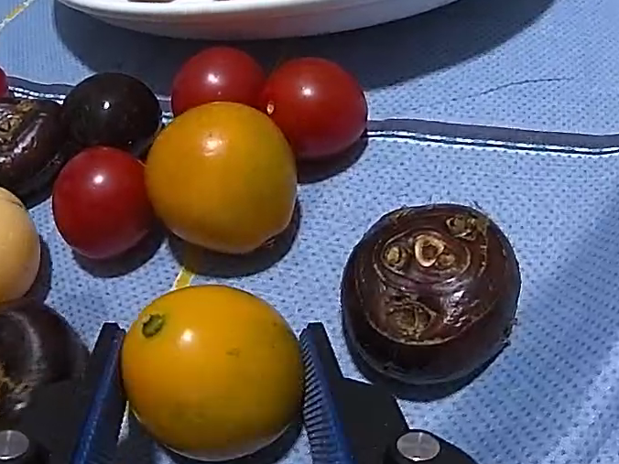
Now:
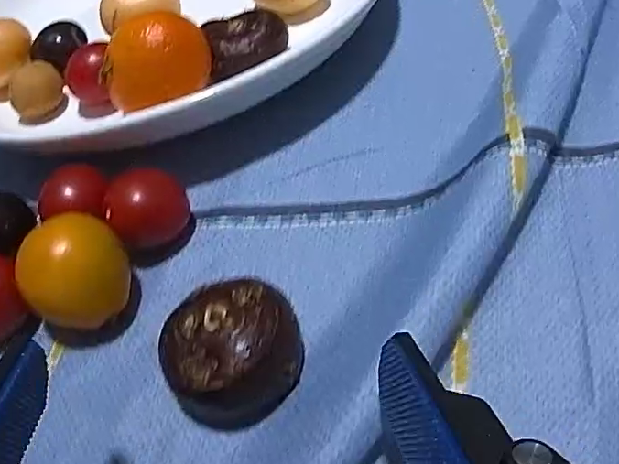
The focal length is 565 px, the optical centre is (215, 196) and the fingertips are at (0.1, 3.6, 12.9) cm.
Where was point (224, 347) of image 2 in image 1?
[443, 292]
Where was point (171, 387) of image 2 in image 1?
[355, 338]
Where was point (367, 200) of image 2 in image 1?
[569, 133]
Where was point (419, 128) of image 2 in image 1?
[613, 63]
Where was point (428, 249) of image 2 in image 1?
out of view
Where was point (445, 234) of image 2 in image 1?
out of view
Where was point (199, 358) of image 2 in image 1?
[408, 303]
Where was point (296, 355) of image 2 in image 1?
[512, 311]
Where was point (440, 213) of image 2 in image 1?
out of view
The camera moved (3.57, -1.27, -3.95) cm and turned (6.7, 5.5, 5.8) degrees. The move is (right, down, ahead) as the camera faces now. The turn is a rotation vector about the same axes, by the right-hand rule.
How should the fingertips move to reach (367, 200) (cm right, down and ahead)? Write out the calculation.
Same point in image 1: (569, 133)
Lens distortion: too large to triangulate
Estimated depth ~ 19.3 cm
Right of the camera = (x - centre x) * depth / focal length = (367 - 215) * 19.3 / 565 = 5.2 cm
Down from the camera = (y - centre y) * depth / focal length = (200 - 196) * 19.3 / 565 = 0.1 cm
From the fingertips = (right, down, depth) - fingertips = (5.2, 0.1, 19.3) - (0.1, 3.6, 12.9) = (5.1, -3.5, 6.4) cm
Would the fingertips close on that exact spot? no
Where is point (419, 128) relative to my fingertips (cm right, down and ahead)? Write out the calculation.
Same point in image 1: (613, 63)
Lens distortion: too large to triangulate
Estimated depth ~ 20.7 cm
Right of the camera ~ 7.9 cm
Down from the camera ~ -2.6 cm
From the fingertips = (right, down, depth) - fingertips = (7.9, -2.6, 20.7) - (0.1, 3.6, 12.9) = (7.8, -6.2, 7.8) cm
Would the fingertips close on that exact spot? no
